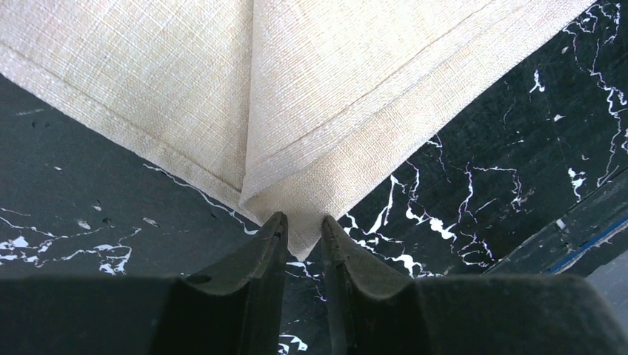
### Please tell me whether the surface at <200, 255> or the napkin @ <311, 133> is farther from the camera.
The surface at <200, 255> is deeper.

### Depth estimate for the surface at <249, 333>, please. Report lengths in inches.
Depth: 2.4 inches.

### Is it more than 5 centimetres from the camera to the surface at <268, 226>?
Yep

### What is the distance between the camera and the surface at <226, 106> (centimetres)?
13.3 centimetres or so.

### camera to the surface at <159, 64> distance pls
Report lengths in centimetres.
11.6 centimetres, roughly.

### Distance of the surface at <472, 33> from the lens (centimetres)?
13.4 centimetres, roughly.

